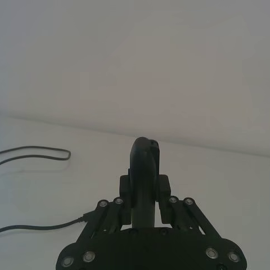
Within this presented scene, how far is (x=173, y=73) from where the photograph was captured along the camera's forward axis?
1.760 ft

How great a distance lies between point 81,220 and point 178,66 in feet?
1.300

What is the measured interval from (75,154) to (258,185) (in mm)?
392

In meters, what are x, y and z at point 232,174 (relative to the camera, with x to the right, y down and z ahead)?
(0.199, 0.081, 0.448)

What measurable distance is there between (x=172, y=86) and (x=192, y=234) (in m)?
0.478

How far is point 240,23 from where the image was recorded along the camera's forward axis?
44.4cm

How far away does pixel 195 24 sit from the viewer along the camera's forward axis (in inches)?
18.63

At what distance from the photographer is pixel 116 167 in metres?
0.469

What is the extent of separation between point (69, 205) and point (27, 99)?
497mm

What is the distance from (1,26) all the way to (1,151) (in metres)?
0.389

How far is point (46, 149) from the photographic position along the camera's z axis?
0.540m

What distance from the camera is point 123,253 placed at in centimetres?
10.0

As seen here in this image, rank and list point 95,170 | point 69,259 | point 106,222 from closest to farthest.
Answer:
point 69,259, point 106,222, point 95,170

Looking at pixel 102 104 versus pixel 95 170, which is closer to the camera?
pixel 95 170

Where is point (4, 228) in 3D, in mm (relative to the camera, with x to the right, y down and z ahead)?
(-194, 138, 324)

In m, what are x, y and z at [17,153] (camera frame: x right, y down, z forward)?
(-0.276, 0.044, 0.517)

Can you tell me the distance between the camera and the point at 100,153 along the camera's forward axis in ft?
1.721

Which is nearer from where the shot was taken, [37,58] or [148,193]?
[148,193]

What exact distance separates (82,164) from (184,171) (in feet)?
0.708

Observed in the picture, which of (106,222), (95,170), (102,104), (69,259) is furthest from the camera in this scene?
(102,104)

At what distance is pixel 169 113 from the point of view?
587 millimetres

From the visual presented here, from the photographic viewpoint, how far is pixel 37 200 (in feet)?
1.244

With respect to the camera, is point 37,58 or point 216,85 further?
point 37,58
